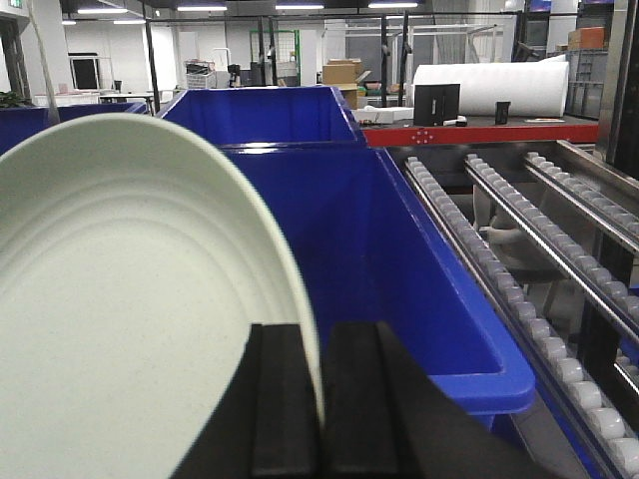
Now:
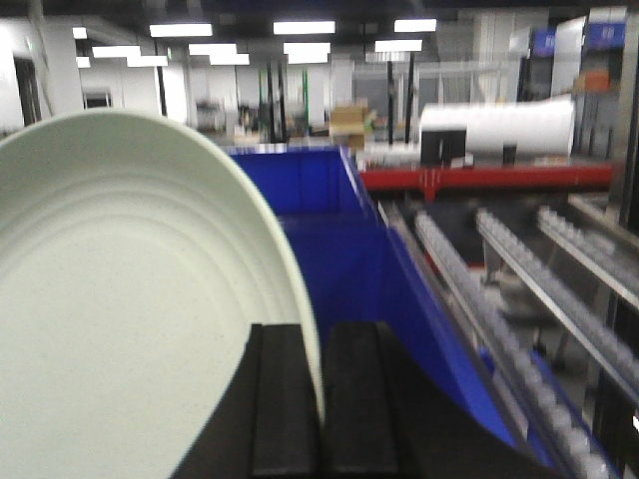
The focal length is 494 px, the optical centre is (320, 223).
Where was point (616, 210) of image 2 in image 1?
[602, 152]
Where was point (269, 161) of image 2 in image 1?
[259, 98]
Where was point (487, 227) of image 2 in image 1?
[477, 171]
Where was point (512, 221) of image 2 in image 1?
[503, 166]
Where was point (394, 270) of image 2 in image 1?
[383, 190]
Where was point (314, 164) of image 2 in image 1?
[305, 104]
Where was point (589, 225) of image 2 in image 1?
[576, 166]
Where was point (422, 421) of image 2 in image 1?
on the gripper
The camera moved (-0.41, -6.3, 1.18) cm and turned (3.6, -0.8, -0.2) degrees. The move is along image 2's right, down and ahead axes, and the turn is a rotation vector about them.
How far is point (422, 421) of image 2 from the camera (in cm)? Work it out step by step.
Same point in image 1: it moves with the camera, so can't triangulate
Depth ≈ 7.8 cm
